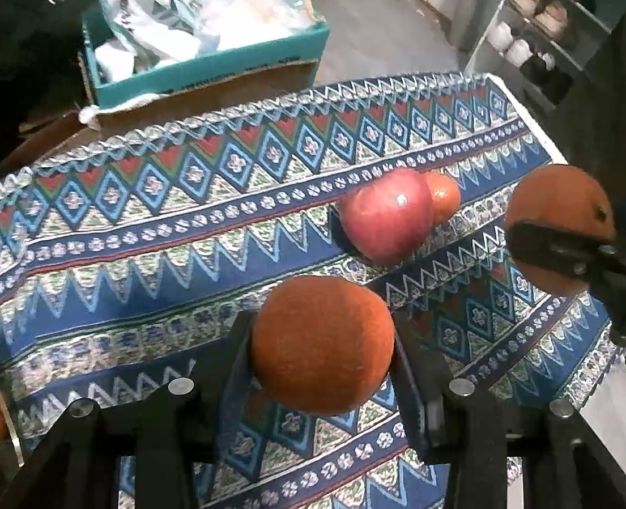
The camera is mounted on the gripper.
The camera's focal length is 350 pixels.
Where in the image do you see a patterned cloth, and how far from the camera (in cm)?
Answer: 163,211, 25.5 centimetres
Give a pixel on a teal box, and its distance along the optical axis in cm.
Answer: 208,67, 38.3 centimetres
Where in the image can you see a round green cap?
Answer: The camera can't see the round green cap from here.
